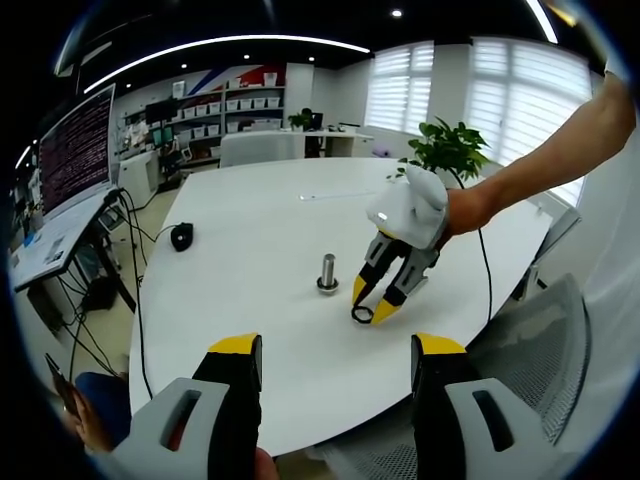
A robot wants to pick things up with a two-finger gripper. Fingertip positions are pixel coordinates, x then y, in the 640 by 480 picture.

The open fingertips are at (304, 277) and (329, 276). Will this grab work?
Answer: No

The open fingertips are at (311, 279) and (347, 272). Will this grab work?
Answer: Yes

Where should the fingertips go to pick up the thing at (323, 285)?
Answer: [[316, 275], [340, 273]]

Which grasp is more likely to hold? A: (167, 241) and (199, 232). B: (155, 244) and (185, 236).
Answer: A

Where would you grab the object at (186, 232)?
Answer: [[169, 241], [197, 234]]

